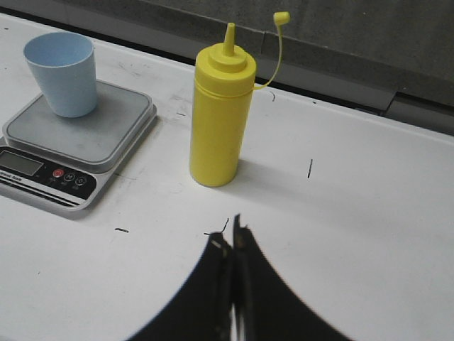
how far away is the bottle near (220,117) from the camera in this shot
A. 5.1 inches
B. 14.2 inches
C. 8.5 inches

B

how big is the cup near (63,73) lengthwise
A. 2.4 inches
B. 4.0 inches

B

From this vantage point, how far off is the cup near (63,73)?
A. 29.3 inches
B. 15.3 inches

B

Between the bottle near (220,117) and the cup near (63,73), what's the distance?
A. 7.2 inches
B. 4.7 inches

A

